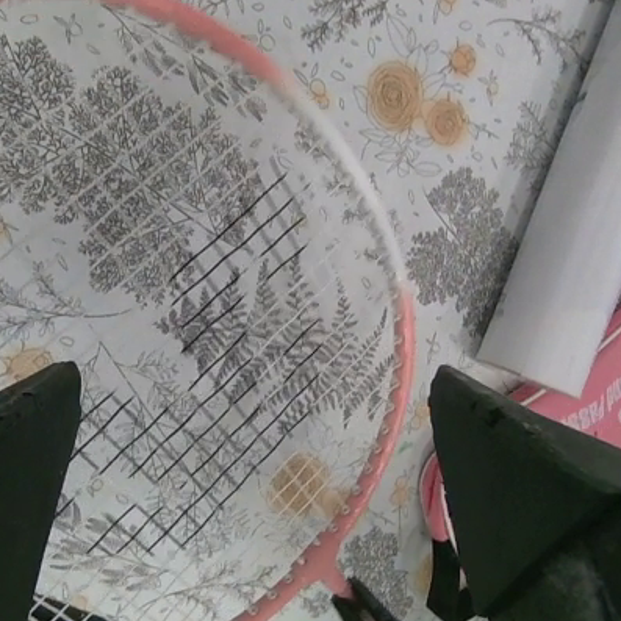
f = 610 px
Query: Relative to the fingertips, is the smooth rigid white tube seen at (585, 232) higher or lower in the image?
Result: Higher.
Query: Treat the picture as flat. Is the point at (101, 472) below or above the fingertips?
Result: Below.
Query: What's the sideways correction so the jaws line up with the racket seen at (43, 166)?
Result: 9.9 centimetres left.
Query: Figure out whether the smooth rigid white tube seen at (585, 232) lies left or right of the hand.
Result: Right.
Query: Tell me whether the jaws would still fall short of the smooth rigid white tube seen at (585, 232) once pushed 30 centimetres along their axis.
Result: No.
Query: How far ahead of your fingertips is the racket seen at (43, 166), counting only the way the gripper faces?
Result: ~14.5 centimetres.
